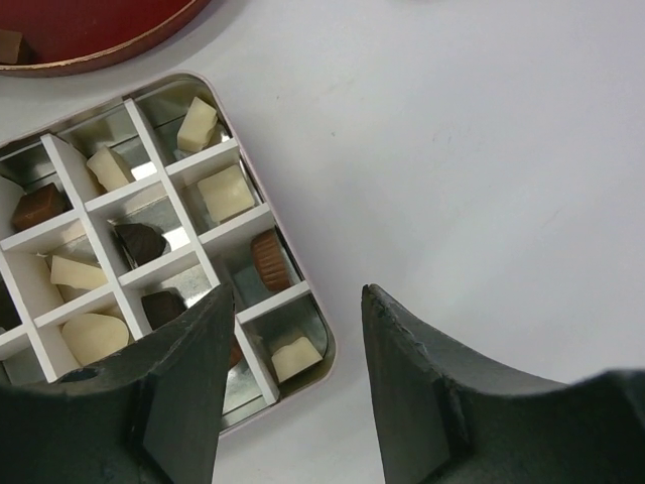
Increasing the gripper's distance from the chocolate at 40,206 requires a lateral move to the right.
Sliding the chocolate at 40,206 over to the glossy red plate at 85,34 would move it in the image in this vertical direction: up.
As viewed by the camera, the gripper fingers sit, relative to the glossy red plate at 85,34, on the right.
